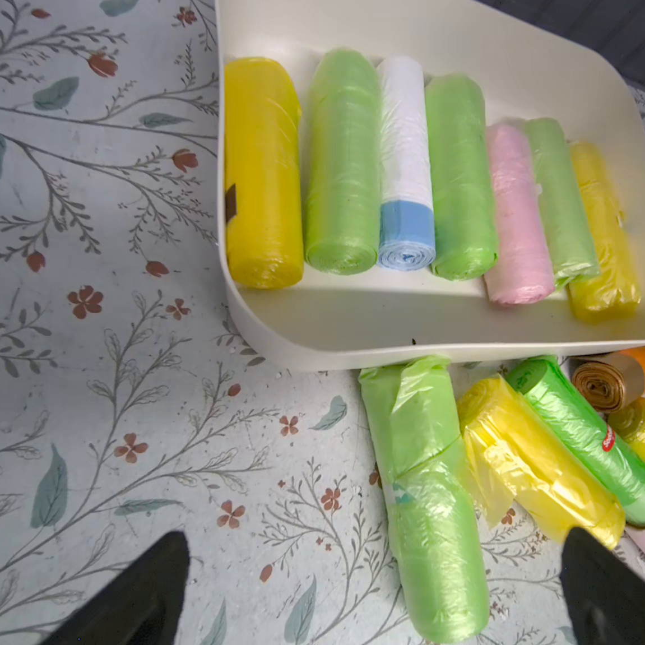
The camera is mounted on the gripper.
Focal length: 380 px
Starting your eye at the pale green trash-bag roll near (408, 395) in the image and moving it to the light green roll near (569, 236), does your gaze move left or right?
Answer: right
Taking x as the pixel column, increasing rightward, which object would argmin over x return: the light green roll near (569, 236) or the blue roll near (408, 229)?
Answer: the blue roll
